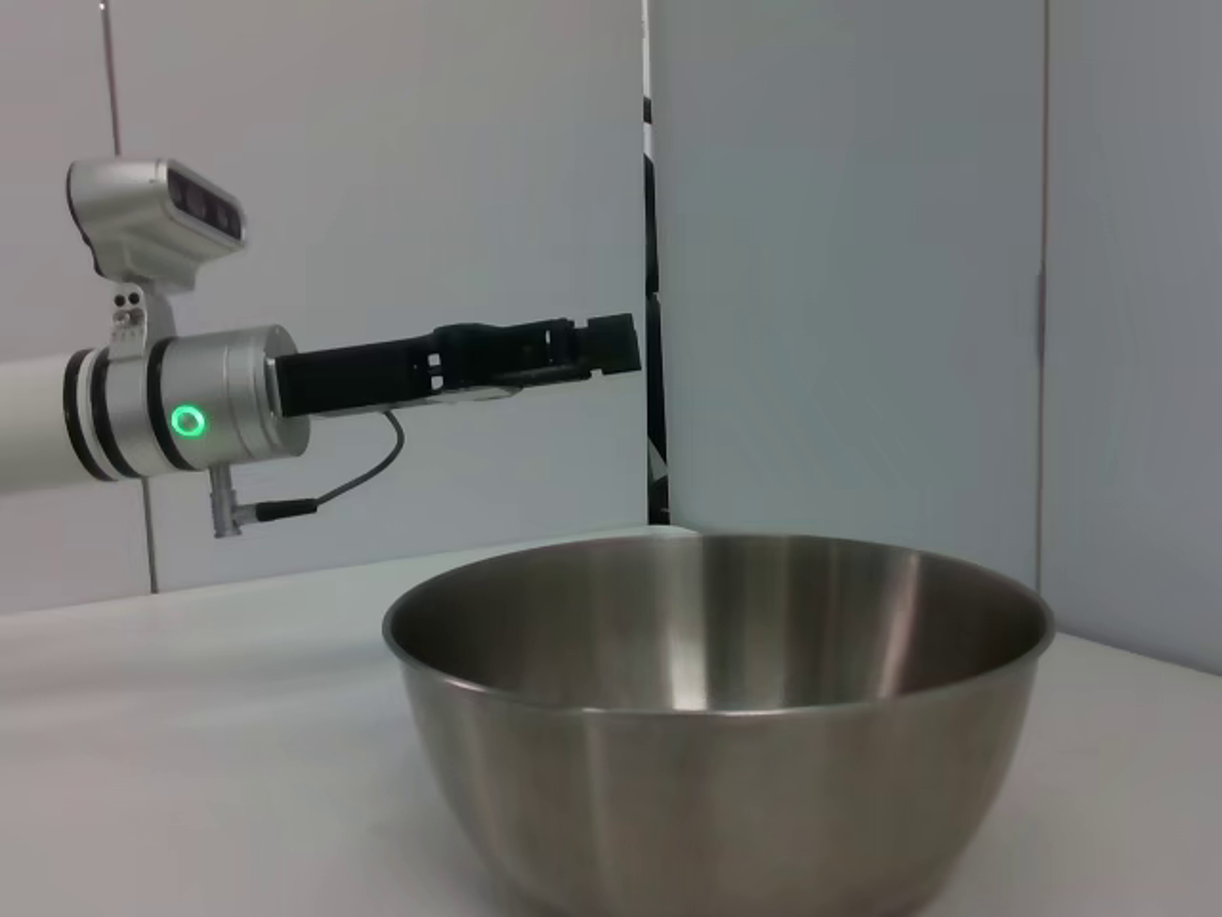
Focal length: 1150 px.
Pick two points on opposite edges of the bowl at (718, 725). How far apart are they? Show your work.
Actual size ≈ 17.8 cm
Opposite edges: (417, 725), (1020, 725)
Size in pixels = 1020 - 417 = 603 px
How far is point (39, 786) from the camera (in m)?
0.487
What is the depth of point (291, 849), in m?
0.426
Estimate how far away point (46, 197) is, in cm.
76.2
